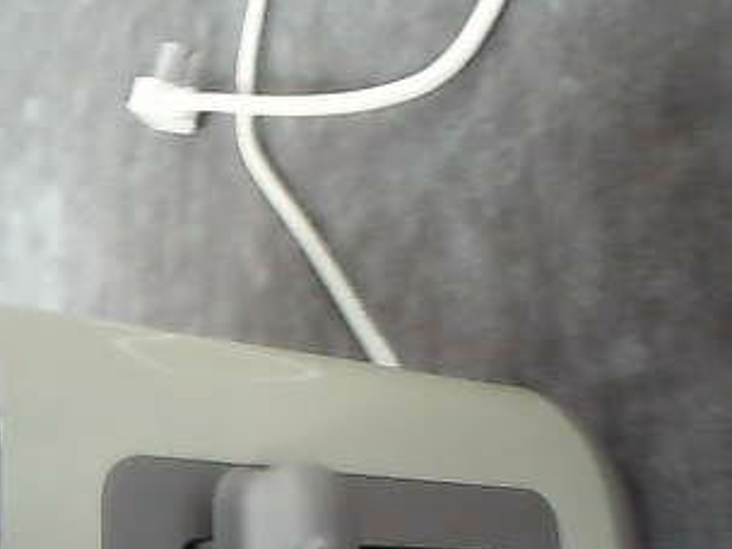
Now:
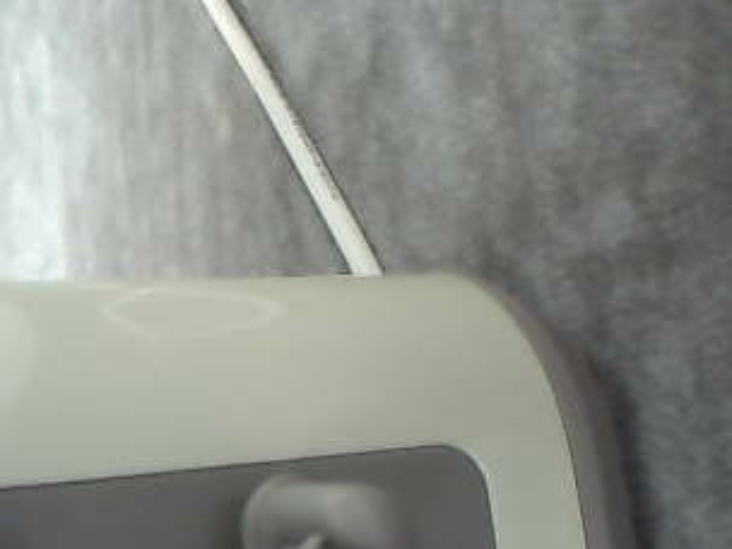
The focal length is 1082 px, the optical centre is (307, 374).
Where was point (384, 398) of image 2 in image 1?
[491, 456]
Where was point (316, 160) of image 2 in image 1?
[359, 304]
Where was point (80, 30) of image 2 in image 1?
[105, 187]
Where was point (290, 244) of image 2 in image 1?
hidden
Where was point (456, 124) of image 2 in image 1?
[494, 284]
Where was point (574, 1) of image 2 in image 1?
[601, 205]
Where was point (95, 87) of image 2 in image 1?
[115, 236]
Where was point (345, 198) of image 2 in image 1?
[383, 337]
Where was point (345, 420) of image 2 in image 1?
[470, 466]
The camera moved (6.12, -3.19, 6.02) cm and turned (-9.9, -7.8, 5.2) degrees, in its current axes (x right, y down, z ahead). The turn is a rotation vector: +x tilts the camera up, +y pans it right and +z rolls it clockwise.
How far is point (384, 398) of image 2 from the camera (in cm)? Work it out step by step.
In image 1: (491, 456)
Lens distortion: small
Corrected for the turn = (491, 456) rotated by (9.9, 7.8, -5.2) degrees = (647, 244)
Shift in x = 647 - 384 = 263 px
Pixels from centre = 647 - 307 = 340 px
Depth = (focal length · move right - pixels from centre · move ahead) / shift = (1082 · 6.12 - 340 · 6.02) / 263 = (6621.84 - 2046.8) / 263 = 4575.04 / 263 = 17.4 cm
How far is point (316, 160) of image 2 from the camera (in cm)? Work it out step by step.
In image 1: (359, 304)
Lens distortion: small
Corrected for the turn = (359, 304) rotated by (9.9, 7.8, -5.2) degrees = (497, 98)
Shift in x = 497 - 316 = 181 px
Pixels from centre = 497 - 307 = 190 px
Depth = (focal length · move right - pixels from centre · move ahead) / shift = (1082 · 6.12 - 190 · 6.02) / 181 = (6621.84 - 1143.8) / 181 = 5478.04 / 181 = 30.3 cm
